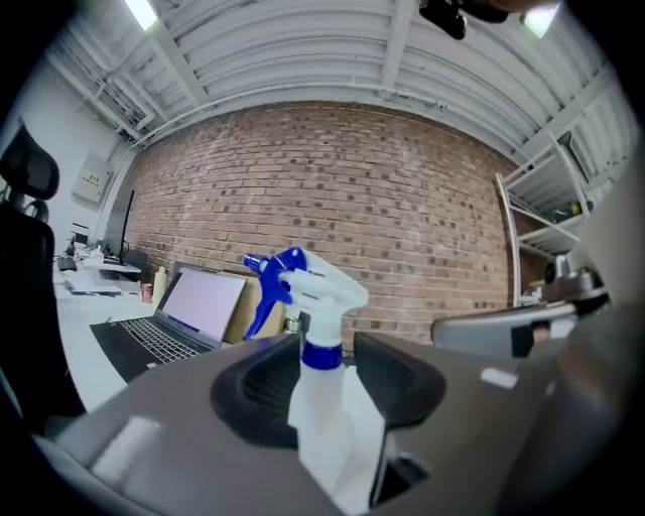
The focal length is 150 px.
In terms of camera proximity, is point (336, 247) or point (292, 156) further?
point (292, 156)

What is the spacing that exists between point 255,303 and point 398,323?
62.0 centimetres

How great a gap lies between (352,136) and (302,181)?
1.577 feet

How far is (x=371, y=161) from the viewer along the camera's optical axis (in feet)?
2.594

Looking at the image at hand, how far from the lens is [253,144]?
840mm

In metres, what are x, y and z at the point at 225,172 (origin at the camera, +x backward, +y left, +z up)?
(-0.811, 0.642, 0.550)

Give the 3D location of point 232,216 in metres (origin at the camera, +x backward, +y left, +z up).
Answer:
(-0.756, 0.510, 0.230)

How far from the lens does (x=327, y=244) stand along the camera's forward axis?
714mm

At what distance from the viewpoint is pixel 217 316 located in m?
0.390

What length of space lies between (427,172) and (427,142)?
32.5 centimetres

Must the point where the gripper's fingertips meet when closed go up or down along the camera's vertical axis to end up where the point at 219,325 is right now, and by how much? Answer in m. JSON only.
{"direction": "down", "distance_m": 0.148}

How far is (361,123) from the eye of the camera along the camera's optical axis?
852 millimetres

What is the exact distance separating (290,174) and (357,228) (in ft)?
1.577

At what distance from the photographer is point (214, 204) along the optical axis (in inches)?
30.53

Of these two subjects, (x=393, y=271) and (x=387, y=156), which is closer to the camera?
(x=393, y=271)

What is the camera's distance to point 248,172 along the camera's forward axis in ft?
2.627

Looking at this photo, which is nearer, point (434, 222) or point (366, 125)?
point (434, 222)

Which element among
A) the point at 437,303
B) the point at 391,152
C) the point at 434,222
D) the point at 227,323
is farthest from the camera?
the point at 391,152

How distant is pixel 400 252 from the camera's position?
70.0cm

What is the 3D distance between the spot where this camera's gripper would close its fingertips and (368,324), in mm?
620

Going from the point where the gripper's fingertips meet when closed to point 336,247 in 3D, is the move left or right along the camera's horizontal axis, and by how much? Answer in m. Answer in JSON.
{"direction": "right", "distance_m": 0.048}

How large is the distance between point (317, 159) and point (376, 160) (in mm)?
347

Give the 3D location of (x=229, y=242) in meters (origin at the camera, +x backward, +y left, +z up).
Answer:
(-0.731, 0.504, 0.080)

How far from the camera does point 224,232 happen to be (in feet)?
2.433

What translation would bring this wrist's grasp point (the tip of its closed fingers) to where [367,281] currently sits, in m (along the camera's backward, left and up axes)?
(-0.569, -0.190, -0.058)

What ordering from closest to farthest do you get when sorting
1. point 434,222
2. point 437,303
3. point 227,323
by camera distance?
point 227,323 < point 437,303 < point 434,222

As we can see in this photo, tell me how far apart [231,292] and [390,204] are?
819 millimetres
